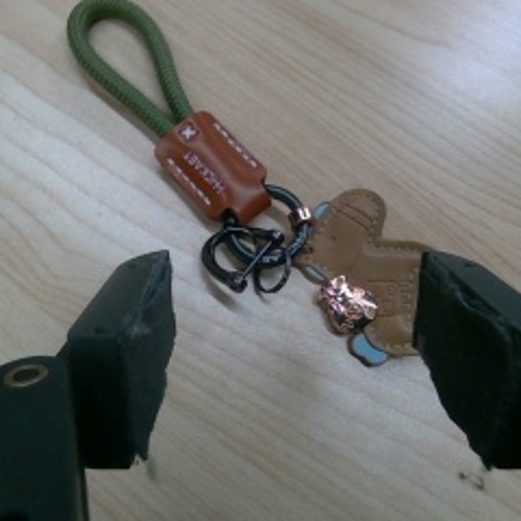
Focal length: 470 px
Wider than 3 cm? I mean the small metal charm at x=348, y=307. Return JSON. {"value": false}
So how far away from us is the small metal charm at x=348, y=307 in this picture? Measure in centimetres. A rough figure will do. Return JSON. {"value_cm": 15}
